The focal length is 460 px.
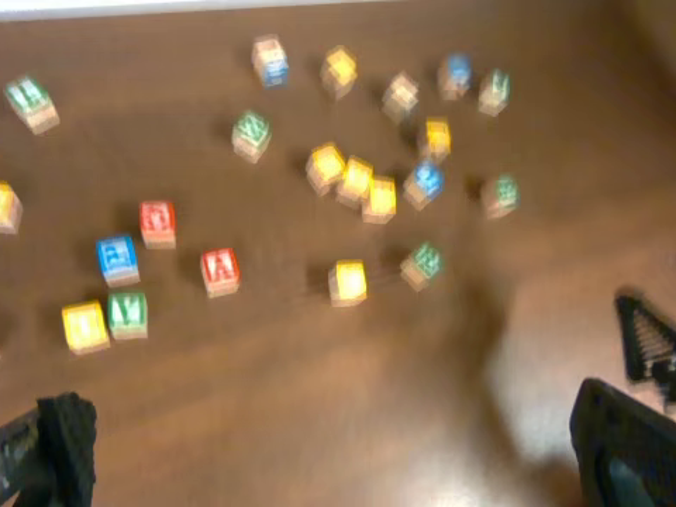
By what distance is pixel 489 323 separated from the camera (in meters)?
0.547

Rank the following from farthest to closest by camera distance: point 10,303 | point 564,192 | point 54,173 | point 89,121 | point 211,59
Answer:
point 564,192 → point 211,59 → point 89,121 → point 54,173 → point 10,303

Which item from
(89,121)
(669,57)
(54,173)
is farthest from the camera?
(669,57)

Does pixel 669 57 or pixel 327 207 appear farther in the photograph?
pixel 669 57

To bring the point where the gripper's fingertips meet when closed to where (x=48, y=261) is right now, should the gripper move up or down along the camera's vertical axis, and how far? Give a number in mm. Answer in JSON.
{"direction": "up", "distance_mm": 27}

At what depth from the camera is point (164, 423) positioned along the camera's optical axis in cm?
40.4

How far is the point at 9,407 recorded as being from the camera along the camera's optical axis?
37.0 centimetres

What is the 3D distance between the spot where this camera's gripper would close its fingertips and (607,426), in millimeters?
55

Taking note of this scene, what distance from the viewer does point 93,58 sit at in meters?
0.507

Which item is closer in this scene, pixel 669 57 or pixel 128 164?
pixel 128 164

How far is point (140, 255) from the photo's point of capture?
0.448m

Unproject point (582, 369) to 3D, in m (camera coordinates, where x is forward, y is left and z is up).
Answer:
(0.565, -0.296, -0.141)

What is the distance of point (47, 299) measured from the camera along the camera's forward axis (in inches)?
16.06

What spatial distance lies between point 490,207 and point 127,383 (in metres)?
0.470

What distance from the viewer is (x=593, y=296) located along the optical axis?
24.10 inches

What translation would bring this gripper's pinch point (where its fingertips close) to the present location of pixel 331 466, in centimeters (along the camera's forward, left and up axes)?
(34.1, 0.1, -17.0)

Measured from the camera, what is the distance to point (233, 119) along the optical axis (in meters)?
0.536

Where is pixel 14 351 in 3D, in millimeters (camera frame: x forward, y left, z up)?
(385, 283, -86)

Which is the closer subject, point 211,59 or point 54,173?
point 54,173

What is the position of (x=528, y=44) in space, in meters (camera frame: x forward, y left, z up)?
(0.760, -0.313, 0.344)

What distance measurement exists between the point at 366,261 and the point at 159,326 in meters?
0.232

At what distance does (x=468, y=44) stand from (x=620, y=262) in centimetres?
39.3

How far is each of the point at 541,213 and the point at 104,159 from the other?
550 millimetres

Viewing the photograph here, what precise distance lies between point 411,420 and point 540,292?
0.798 ft

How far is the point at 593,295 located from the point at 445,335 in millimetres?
235

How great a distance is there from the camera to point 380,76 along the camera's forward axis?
2.078ft

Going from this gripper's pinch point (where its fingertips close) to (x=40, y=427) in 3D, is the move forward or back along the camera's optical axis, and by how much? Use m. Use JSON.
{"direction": "back", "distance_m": 0.020}
